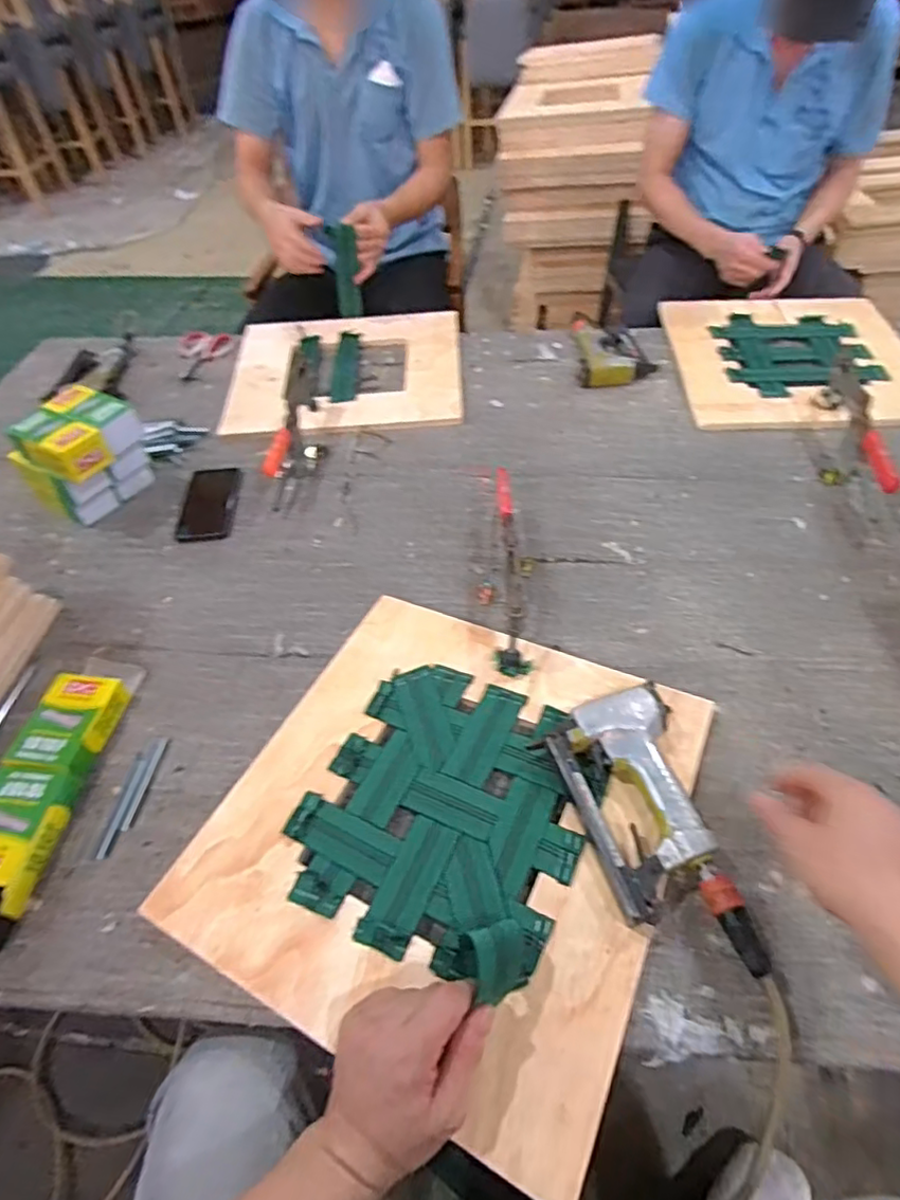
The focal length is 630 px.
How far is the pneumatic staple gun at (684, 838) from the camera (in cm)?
56.4
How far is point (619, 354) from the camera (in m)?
1.157
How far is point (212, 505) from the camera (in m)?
0.962
